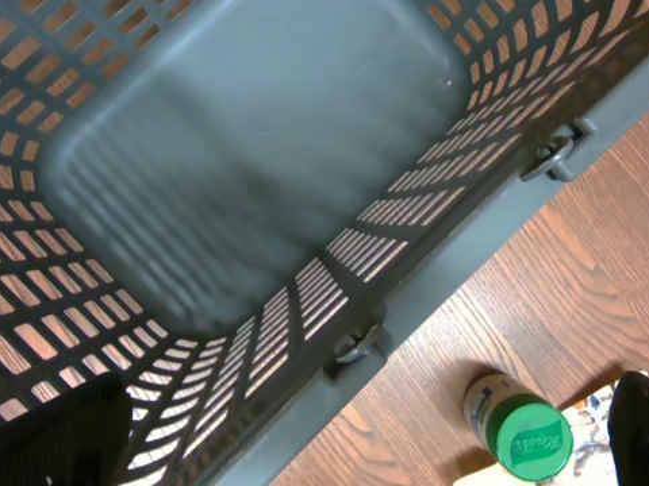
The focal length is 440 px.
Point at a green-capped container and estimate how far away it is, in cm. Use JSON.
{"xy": [521, 425], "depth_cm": 35.7}
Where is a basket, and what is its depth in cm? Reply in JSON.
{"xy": [160, 139], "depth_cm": 38.9}
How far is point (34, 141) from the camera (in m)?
0.345
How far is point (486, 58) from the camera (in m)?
0.360
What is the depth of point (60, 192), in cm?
37.7
